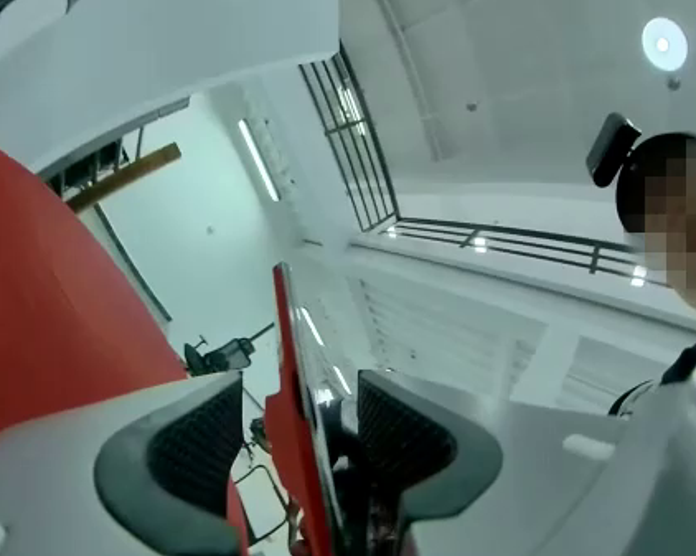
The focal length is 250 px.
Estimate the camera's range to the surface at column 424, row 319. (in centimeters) 290.4 centimeters
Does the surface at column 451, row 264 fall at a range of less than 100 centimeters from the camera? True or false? false
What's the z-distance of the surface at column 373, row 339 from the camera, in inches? 158.0 inches
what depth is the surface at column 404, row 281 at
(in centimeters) 240.9 centimeters
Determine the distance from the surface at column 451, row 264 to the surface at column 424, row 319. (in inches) 36.8 inches
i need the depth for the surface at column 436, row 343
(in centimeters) 300.2 centimeters
